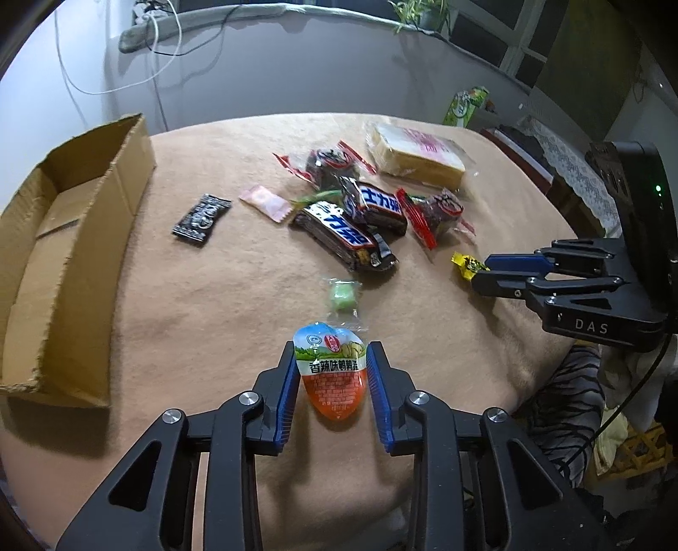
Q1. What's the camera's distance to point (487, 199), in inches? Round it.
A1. about 11 in

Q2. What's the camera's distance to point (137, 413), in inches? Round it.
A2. about 4 in

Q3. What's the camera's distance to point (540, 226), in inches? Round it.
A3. about 11 in

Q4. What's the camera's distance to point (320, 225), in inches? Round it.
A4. about 7 in

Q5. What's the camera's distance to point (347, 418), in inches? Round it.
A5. about 5 in

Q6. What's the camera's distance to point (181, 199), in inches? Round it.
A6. about 7 in

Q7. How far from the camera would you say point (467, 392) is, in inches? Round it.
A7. about 6 in

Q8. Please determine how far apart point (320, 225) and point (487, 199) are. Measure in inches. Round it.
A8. about 9 in

